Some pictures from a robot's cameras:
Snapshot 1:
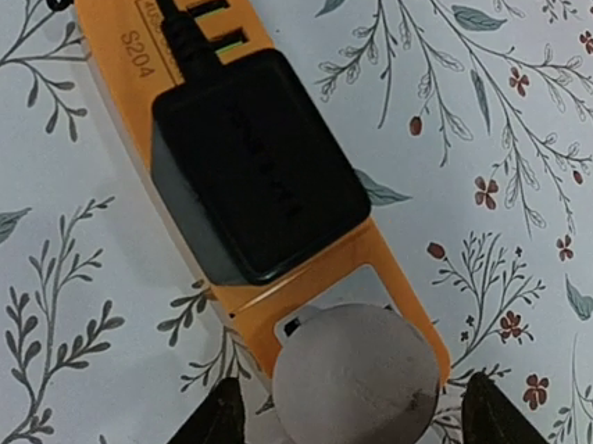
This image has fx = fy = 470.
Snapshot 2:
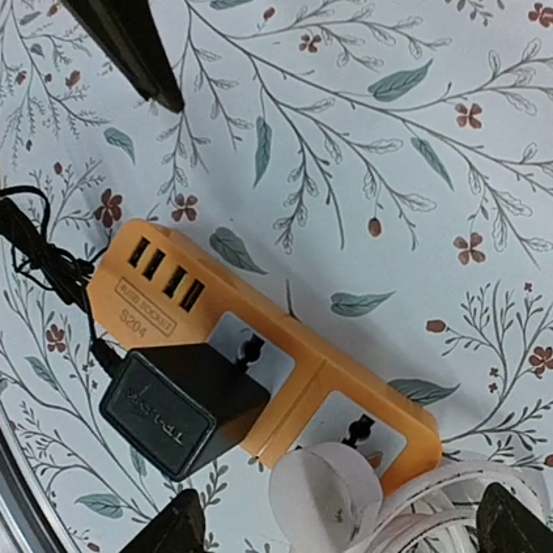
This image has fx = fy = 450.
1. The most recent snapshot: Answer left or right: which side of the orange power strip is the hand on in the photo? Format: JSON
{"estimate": "right"}
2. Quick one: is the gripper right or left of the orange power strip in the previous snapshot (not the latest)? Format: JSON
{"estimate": "right"}
